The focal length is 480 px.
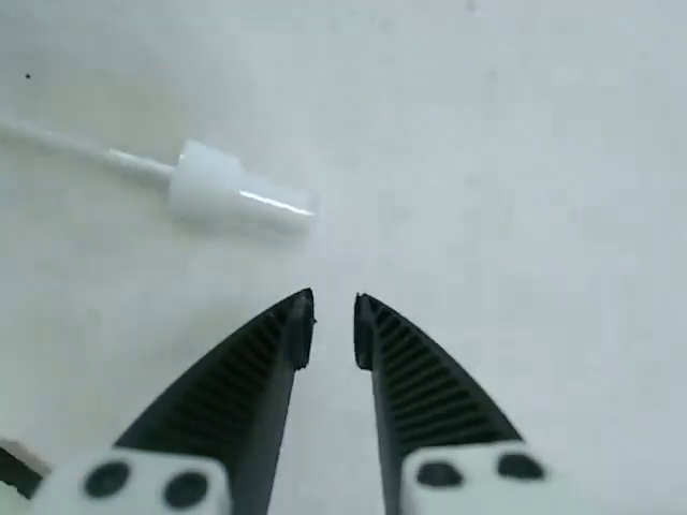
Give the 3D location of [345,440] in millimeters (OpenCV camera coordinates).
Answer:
(-3, 77, 206)

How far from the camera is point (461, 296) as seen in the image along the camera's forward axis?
191mm

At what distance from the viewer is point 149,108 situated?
0.501ft

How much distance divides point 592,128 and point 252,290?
5.36 inches

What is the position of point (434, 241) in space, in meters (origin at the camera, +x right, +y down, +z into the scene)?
(0.030, -0.006, 0.180)

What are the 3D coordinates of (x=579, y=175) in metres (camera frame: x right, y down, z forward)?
(0.083, -0.030, 0.179)

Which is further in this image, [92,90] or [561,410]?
[561,410]

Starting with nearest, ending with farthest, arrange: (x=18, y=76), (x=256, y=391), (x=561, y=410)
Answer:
(x=256, y=391), (x=18, y=76), (x=561, y=410)

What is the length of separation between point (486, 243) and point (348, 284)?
2.15 inches

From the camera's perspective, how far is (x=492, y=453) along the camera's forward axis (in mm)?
80

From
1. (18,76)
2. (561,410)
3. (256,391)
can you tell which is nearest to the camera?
(256,391)

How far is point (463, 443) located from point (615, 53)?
0.492 feet

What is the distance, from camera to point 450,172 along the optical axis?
17.0 cm

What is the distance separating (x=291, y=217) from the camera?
16.9cm

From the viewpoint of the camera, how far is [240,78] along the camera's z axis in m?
0.153

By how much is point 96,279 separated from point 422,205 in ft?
0.384

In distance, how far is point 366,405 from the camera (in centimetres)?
20.3

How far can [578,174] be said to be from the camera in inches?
7.05

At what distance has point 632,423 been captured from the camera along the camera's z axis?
227 mm

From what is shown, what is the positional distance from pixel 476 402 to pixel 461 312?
3.98 inches

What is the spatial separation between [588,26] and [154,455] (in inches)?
6.98
